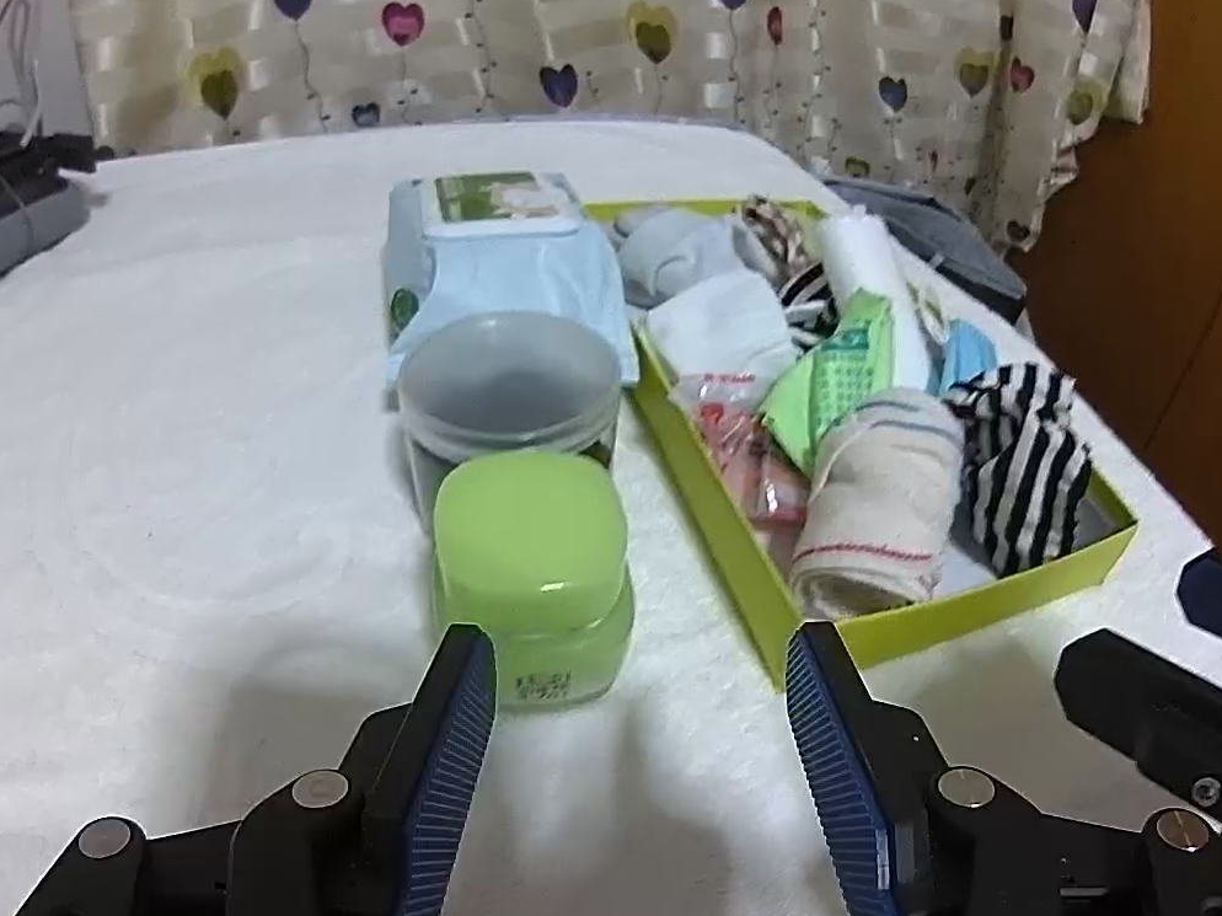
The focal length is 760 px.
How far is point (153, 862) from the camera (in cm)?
6.4
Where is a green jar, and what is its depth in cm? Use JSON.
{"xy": [531, 534], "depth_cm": 17.8}
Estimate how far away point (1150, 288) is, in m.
0.87
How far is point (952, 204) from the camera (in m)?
1.04
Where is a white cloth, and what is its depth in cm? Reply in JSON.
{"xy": [81, 545], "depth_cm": 22.4}
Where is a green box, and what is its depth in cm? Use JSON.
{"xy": [764, 600], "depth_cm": 21.6}
